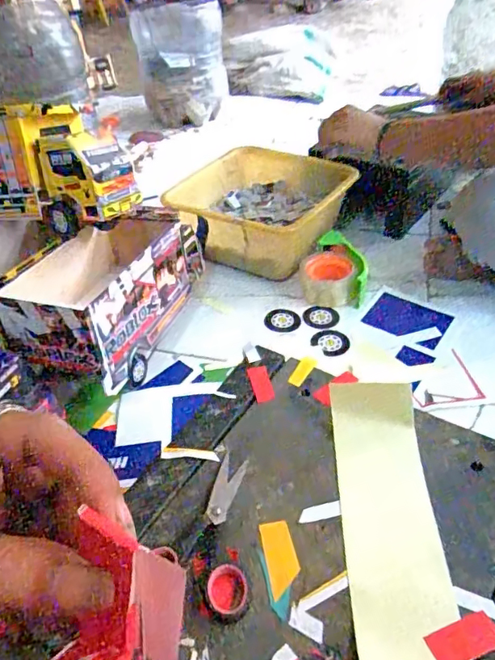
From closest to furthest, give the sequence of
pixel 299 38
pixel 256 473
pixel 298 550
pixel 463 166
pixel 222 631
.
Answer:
pixel 222 631 < pixel 298 550 < pixel 256 473 < pixel 463 166 < pixel 299 38

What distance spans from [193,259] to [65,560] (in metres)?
0.65

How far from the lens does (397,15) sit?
78.48 inches

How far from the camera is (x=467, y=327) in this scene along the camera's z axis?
2.433ft

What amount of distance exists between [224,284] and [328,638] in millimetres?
606

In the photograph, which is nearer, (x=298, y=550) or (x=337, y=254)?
(x=298, y=550)

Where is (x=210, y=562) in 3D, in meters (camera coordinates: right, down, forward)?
(-0.023, 0.143, 0.312)

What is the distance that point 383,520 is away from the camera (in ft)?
1.10

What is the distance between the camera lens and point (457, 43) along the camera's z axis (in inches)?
35.82

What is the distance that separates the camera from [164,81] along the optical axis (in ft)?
3.98

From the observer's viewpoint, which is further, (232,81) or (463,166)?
(232,81)

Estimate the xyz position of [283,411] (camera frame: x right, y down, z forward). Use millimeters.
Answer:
(28, 65, 406)

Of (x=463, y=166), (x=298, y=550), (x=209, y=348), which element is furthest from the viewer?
(x=463, y=166)

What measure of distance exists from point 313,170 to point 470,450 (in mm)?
624

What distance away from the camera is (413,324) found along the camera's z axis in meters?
0.76

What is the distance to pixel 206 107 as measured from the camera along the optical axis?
1234mm

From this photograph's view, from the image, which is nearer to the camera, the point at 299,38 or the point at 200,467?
the point at 200,467

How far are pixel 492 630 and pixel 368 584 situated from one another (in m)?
0.07

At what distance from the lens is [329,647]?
28.1cm

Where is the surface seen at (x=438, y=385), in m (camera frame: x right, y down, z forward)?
(0.246, 0.072, 0.659)

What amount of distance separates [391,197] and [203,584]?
2.418 ft

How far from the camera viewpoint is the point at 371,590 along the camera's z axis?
0.994 ft

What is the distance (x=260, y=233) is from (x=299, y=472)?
46.6 cm
